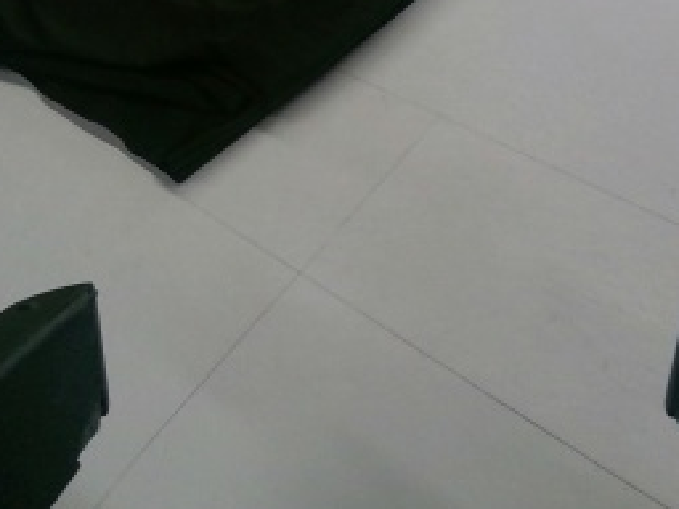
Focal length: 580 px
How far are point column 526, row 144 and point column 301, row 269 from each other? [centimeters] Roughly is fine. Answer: 11 cm
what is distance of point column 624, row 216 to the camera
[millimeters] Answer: 213 mm
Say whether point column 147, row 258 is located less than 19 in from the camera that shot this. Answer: yep
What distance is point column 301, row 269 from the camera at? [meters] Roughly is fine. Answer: 0.21 m
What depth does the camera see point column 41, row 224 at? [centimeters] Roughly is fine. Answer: 23 cm
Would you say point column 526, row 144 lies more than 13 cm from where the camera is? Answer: yep
